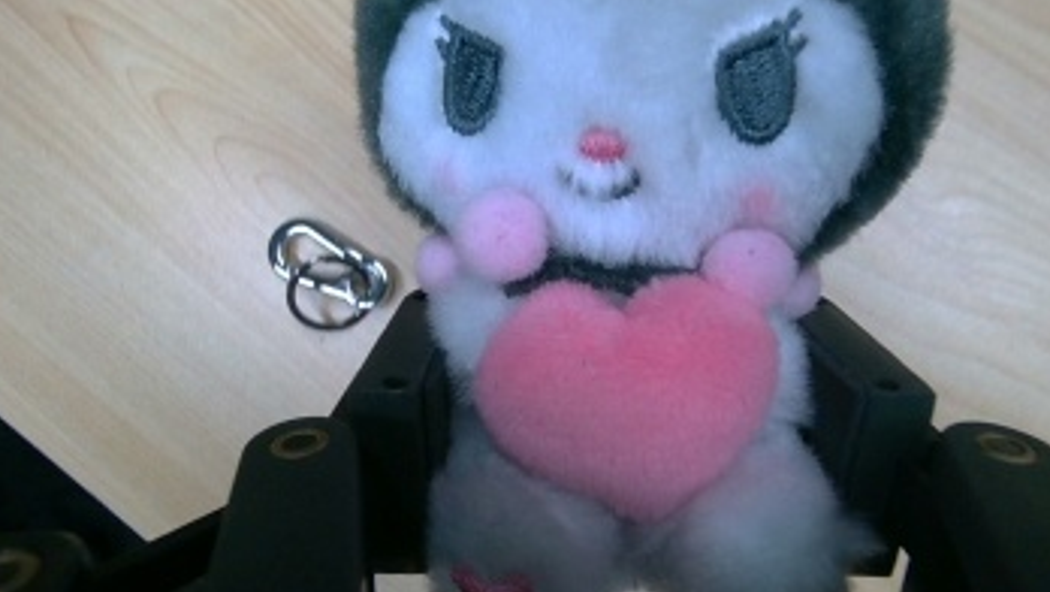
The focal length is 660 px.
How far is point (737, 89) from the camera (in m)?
0.071
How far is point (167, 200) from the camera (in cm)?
24.8
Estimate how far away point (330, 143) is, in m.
0.243
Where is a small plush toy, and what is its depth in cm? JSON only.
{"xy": [607, 318], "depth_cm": 7.6}
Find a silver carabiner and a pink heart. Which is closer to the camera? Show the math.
Silver carabiner: at (357, 285), depth ≈ 24.2 cm
Pink heart: at (623, 391), depth ≈ 7.3 cm
Comparison: 7.3 < 24.2
Closer to the camera: pink heart
